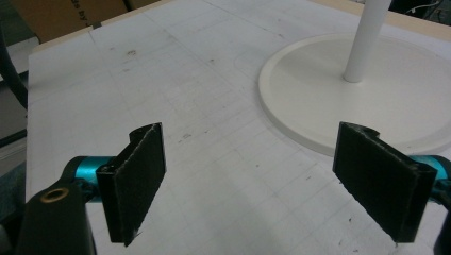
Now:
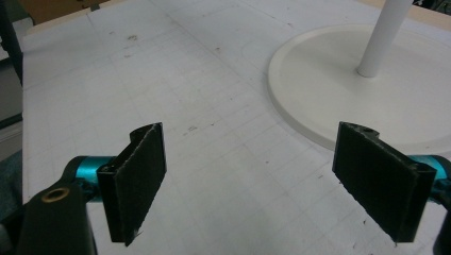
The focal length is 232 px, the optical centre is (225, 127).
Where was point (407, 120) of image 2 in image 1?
[391, 122]
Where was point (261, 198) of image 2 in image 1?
[251, 199]
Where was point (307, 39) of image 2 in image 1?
[297, 49]
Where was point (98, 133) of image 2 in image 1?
[98, 143]
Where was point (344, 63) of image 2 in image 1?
[331, 70]
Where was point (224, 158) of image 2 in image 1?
[217, 163]
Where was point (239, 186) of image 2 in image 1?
[231, 189]
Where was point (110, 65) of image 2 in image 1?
[110, 79]
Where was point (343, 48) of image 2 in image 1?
[330, 56]
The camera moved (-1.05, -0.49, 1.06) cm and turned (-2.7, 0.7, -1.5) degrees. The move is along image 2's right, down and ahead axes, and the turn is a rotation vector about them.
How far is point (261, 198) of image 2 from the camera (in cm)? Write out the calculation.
Same point in image 1: (251, 199)
Lens distortion: small
Without the rotation = (251, 199) rotated by (2.7, -0.7, 1.5) degrees = (246, 188)
Disparity in x = 246 - 261 = -15 px
Pixels from centre = 246 - 225 = 21 px
Depth = (focal length * move right - pixels from centre * move ahead) / disparity = (232 * (-1.05) - 21 * 1.06) / (-15) = (-243.6 - 22.26) / (-15) = -265.86 / (-15) = 17.7 cm
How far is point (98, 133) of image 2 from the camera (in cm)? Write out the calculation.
Same point in image 1: (98, 143)
Lens distortion: small
Without the rotation = (98, 143) rotated by (2.7, -0.7, 1.5) degrees = (94, 129)
Disparity in x = 94 - 98 = -4 px, too small to triangulate
Depth by eye ~ 24.7 cm
